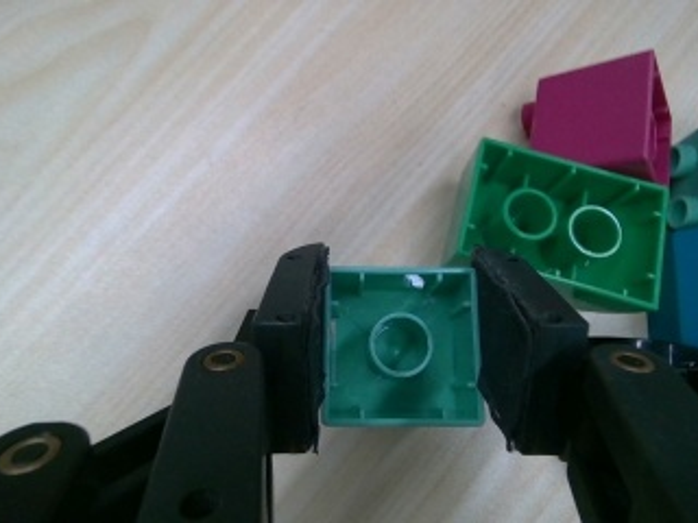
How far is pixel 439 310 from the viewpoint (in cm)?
9.9

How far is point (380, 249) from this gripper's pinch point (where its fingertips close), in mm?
24

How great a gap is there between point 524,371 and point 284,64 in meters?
0.12

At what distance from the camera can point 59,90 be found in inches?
5.71

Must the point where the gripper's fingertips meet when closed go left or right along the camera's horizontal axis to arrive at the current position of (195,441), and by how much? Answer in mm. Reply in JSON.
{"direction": "left", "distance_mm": 30}

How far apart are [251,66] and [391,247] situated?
7.3 centimetres

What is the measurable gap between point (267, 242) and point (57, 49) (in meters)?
0.09

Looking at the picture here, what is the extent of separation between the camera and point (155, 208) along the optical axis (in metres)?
0.14

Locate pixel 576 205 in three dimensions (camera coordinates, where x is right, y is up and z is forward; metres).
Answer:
(0.048, 0.012, 0.098)

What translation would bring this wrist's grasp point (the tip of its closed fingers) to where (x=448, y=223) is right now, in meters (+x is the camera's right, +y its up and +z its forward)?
(0.017, 0.019, 0.024)

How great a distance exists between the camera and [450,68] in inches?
5.96

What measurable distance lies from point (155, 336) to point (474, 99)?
118 millimetres

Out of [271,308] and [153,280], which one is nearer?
[271,308]

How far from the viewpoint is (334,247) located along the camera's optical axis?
134 millimetres

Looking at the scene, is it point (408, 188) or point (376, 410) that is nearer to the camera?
point (376, 410)

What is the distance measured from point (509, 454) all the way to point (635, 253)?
59 mm

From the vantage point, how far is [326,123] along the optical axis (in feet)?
0.47

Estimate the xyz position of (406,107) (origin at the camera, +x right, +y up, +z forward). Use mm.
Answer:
(18, 48, 147)

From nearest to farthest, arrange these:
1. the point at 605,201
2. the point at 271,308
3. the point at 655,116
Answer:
the point at 271,308 < the point at 605,201 < the point at 655,116

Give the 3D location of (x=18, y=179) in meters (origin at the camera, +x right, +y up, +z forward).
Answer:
(-0.095, 0.024, 0.137)

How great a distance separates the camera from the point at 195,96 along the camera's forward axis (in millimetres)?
146

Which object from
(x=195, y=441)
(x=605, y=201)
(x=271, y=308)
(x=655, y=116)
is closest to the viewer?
(x=195, y=441)

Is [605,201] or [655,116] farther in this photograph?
[655,116]

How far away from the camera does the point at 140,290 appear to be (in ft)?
0.42

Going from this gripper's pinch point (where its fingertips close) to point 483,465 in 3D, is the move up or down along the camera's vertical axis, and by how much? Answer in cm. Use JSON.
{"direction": "down", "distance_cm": 4.5}

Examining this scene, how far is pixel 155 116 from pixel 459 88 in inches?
3.71

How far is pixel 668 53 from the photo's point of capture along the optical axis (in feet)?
0.51
